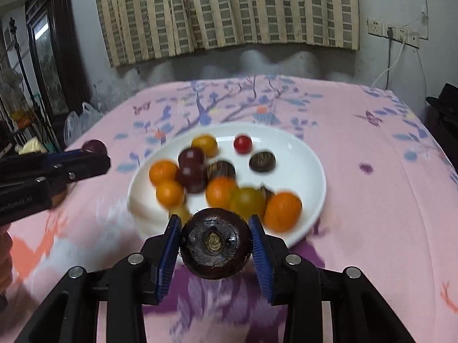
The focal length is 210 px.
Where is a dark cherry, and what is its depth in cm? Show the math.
Pixel: (190, 174)
Opposite edges: (188, 164), (192, 193)
Apparent span = sqrt((192 - 188)^2 + (193 - 164)^2) = 29 px
Actual span ≈ 3.8 cm
Depth = focal length * actual span / apparent span = 210 * 3.8 / 29 = 27.5 cm
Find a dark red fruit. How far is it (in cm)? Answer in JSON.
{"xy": [95, 146], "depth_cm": 16.0}
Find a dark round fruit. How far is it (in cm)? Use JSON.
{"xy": [216, 244], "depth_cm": 10.5}
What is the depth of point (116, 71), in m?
1.233
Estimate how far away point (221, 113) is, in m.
0.455
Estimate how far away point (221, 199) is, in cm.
22.4
